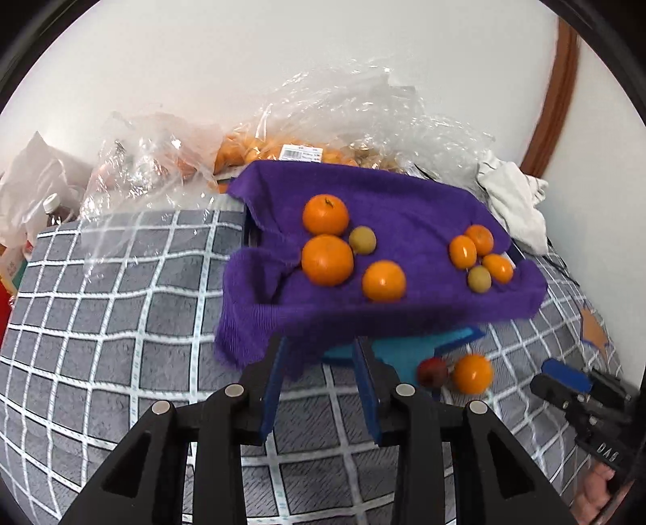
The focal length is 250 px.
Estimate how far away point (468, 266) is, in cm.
22.7
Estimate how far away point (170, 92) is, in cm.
26.3
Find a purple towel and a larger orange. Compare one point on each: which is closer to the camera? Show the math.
Purple towel: pixel (416, 217), depth ≈ 28.5 cm
Larger orange: pixel (326, 257), depth ≈ 17.8 cm
Comparison: 17.8 < 28.5
Answer: larger orange
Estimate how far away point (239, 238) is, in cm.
21.7
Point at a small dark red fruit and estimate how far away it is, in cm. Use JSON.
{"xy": [431, 370], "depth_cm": 14.6}
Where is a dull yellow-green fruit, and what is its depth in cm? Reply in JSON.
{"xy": [362, 239], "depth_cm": 21.5}
